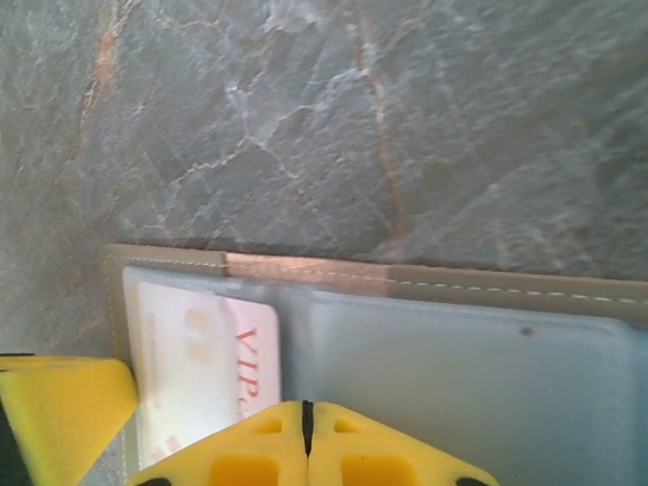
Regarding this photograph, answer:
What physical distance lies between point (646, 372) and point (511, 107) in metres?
0.044

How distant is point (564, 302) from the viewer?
0.242ft

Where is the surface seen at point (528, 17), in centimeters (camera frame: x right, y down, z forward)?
(3.0, -3.4, 7.0)

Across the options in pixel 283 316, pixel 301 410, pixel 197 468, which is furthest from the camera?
pixel 283 316

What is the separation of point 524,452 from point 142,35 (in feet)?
0.423

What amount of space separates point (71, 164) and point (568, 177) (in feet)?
0.475

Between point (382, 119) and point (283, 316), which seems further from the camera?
point (283, 316)

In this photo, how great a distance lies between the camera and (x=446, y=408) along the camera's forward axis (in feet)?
0.285

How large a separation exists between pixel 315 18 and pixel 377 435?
7.7cm

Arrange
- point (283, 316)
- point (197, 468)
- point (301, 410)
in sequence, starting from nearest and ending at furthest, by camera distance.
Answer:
point (197, 468), point (301, 410), point (283, 316)

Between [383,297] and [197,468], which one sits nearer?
[197,468]

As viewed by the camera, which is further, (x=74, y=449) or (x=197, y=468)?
(x=74, y=449)

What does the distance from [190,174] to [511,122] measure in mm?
78

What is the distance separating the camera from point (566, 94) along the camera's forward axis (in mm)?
69

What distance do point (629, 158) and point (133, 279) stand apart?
126mm

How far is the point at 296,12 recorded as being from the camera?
0.093 metres

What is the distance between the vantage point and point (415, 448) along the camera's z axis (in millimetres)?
71

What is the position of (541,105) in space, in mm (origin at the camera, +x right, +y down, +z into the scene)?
(33, -21, 71)

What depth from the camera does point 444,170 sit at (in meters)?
0.081

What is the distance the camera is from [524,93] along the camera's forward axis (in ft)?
0.237

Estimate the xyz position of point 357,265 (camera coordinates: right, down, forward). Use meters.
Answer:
(0.007, 0.005, 0.094)

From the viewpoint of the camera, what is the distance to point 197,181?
0.384 feet

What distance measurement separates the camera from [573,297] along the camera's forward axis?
7.3 cm
